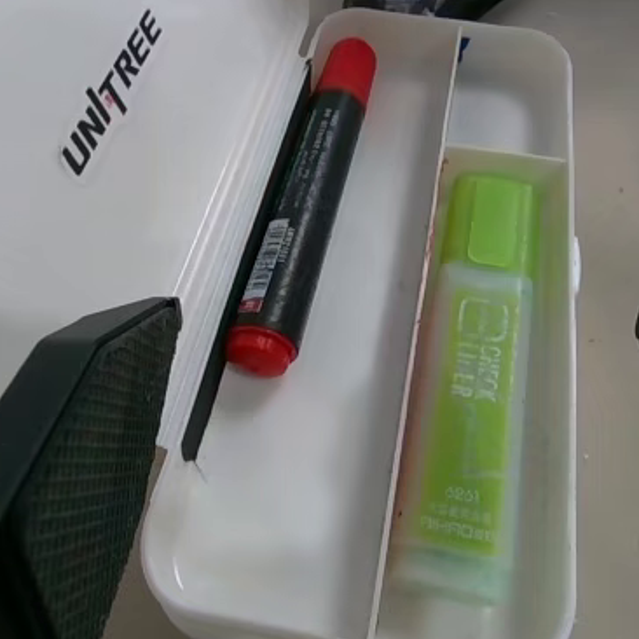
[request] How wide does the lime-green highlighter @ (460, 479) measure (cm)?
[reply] 2.6 cm
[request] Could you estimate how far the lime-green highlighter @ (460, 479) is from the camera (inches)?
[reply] 5.7 in
